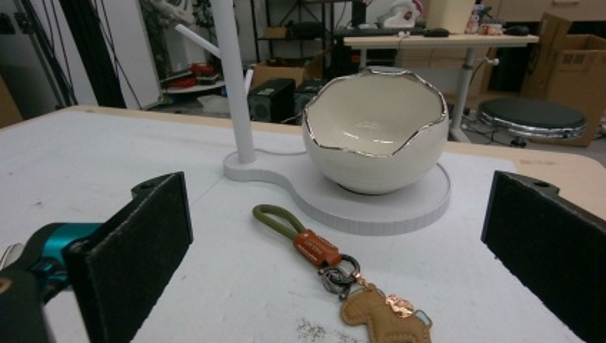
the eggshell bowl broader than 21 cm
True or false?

false

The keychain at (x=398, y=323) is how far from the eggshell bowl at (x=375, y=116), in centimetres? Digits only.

21.7

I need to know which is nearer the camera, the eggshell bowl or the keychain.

keychain

